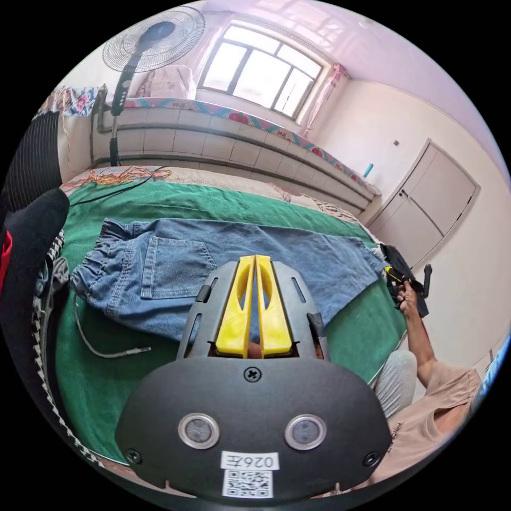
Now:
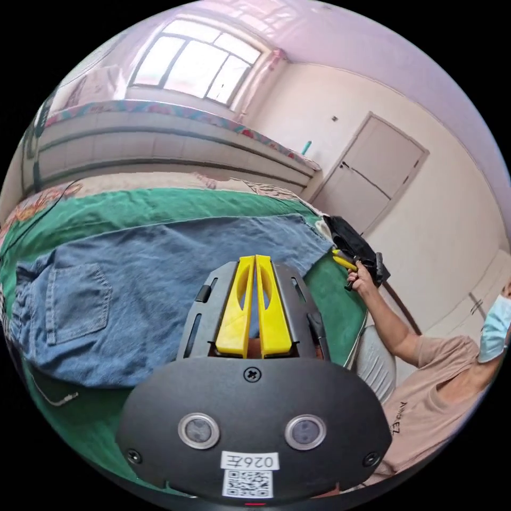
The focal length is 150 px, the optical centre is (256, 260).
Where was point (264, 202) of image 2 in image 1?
[331, 222]
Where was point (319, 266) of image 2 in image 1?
[371, 289]
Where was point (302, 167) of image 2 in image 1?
[363, 191]
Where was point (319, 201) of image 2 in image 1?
[375, 227]
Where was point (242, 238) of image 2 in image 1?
[315, 251]
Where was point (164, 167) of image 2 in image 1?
[238, 172]
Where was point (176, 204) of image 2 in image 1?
[263, 210]
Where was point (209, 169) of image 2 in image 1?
[278, 180]
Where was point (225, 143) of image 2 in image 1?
[296, 158]
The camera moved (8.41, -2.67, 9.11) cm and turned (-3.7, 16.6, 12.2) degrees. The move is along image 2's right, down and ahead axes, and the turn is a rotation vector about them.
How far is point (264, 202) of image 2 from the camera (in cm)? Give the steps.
Match in image 1: (331, 222)
Lens distortion: too large to triangulate
Estimated depth ~ 70.6 cm
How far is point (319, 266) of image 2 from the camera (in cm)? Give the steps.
Match in image 1: (371, 289)
Lens distortion: too large to triangulate
Estimated depth ~ 54.8 cm
